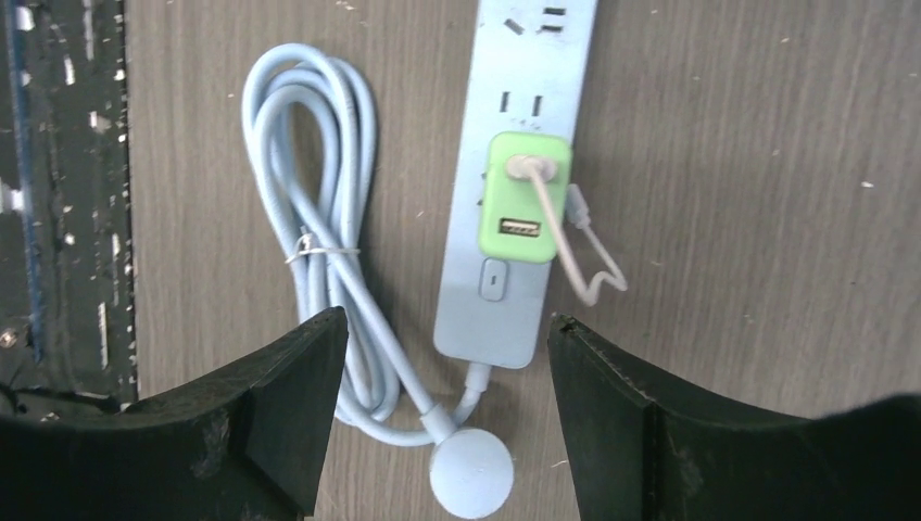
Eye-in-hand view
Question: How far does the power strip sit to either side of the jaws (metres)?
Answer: right 0.033

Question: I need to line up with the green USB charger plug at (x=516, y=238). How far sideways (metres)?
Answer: right 0.022

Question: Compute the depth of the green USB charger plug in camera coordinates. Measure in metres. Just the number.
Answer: 0.148

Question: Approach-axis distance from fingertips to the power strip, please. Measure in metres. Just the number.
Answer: 0.099

